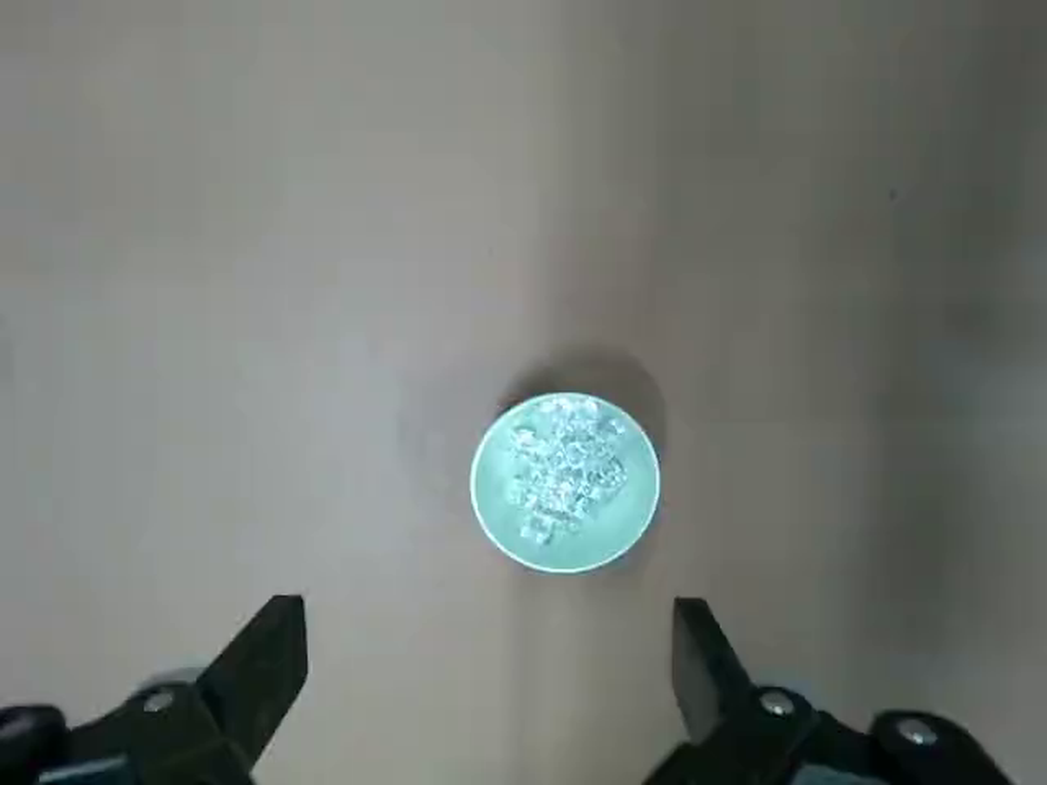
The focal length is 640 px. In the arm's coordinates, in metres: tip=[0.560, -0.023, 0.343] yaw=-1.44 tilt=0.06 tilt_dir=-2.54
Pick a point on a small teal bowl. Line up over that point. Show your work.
Small teal bowl: pixel (624, 519)
Where the gripper would land: (511, 388)
Error right in the picture ≈ 0.084 m
Error up in the picture ≈ -0.095 m
Picture right, in the arm's axes = (cos(yaw), sin(yaw)) = (cos(-1.44), sin(-1.44)) = (0.130, -0.991)
Picture up, in the arm's axes = (-sin(yaw), cos(yaw)) = (0.991, 0.130)
Move = error right × picture right + error up × picture up = 0.084 × (0.130, -0.991) + (-0.095) × (0.991, 0.130) = (-0.083, -0.096) m
Target = tip + move = (0.560, -0.023) + (-0.083, -0.096) = (0.477, -0.119) m
Distance to move = √((-0.083)² + (-0.096)²) = 0.127 m
Lined up before the move (within 0.02 m)? 0.127 ≥ 0.02, so no
